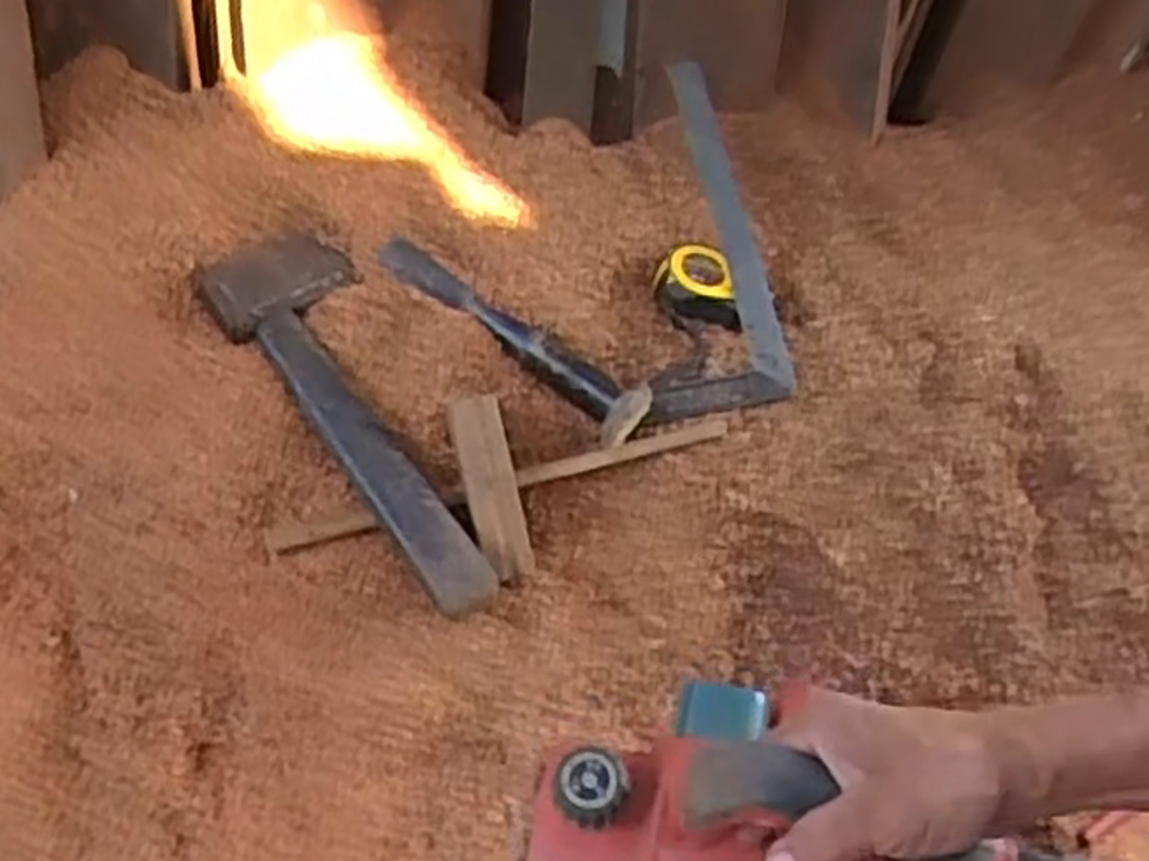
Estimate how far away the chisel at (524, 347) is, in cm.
88.1
